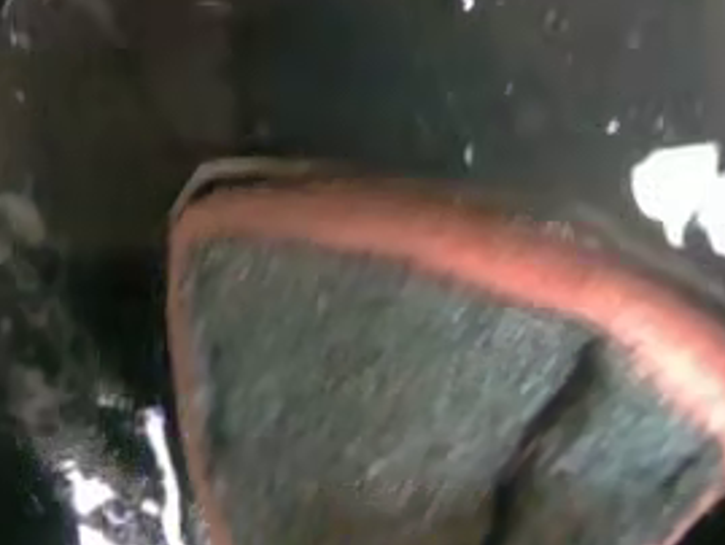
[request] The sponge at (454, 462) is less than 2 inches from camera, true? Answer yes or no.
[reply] no
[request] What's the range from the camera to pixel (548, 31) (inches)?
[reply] Close to 3.3 inches.
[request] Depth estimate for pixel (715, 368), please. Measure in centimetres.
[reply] It's 8.7 centimetres away.
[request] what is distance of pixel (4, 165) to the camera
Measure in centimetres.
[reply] About 8.6 centimetres from the camera.
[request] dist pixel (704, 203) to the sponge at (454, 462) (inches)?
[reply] Roughly 1.4 inches.
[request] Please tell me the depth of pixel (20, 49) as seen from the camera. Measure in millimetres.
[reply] That's 83 millimetres.
